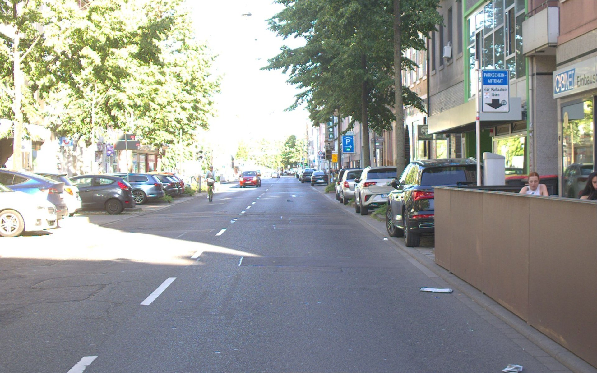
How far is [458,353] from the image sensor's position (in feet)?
29.3

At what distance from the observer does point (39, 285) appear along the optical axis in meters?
14.1

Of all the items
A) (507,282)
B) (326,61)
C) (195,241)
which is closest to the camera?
(507,282)

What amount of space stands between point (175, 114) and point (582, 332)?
44448 millimetres

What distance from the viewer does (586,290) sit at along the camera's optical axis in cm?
843

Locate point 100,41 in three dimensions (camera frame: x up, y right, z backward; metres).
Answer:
(3.95, -5.52, -29.92)

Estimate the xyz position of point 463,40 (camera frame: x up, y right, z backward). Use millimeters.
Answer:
(5472, 6482, -41274)

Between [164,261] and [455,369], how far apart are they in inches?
370

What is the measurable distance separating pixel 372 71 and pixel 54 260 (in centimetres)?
2440

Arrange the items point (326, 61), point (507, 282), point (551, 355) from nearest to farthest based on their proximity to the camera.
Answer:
point (551, 355)
point (507, 282)
point (326, 61)

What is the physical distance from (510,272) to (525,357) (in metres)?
2.71

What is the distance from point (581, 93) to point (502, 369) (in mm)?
16525

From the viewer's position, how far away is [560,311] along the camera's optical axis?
30.9ft

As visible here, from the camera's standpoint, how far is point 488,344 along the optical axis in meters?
9.37

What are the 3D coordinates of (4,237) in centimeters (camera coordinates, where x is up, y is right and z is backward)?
(-122, -655, -2389)

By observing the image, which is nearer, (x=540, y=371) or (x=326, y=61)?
(x=540, y=371)

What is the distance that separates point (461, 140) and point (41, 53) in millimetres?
17482

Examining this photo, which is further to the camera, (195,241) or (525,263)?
(195,241)

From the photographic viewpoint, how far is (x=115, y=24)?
2927 centimetres

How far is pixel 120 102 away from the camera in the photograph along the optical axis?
140ft

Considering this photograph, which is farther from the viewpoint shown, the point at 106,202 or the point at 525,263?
the point at 106,202

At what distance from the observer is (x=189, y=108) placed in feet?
202

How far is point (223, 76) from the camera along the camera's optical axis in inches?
2452
